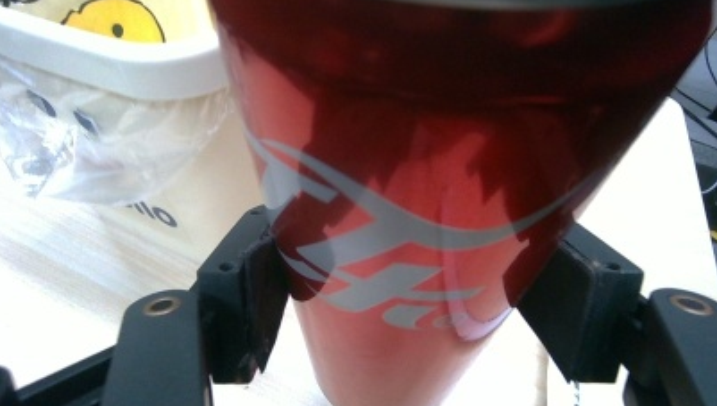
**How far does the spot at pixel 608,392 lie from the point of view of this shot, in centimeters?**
20.2

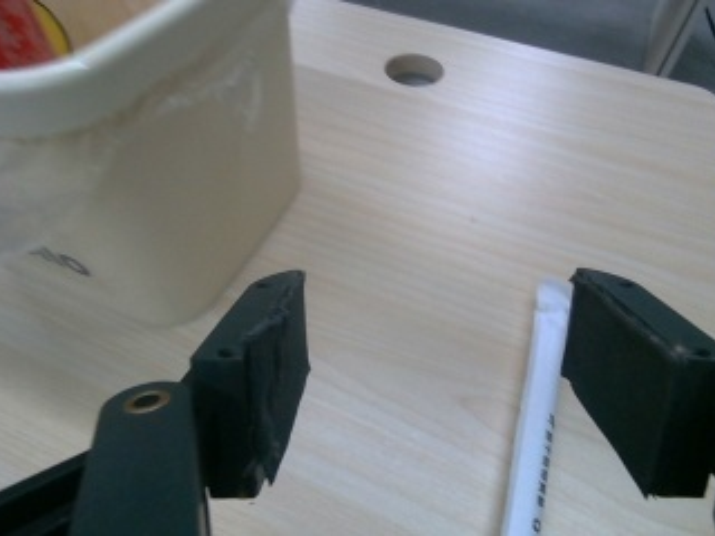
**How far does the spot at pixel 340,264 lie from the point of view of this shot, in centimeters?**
28.5

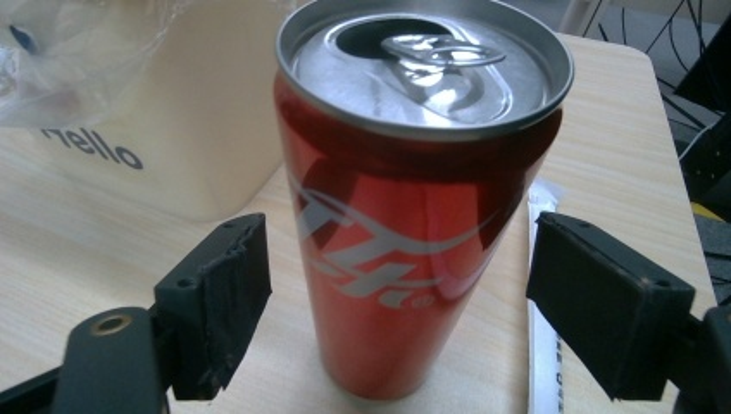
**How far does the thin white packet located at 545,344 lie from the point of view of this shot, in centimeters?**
17.4

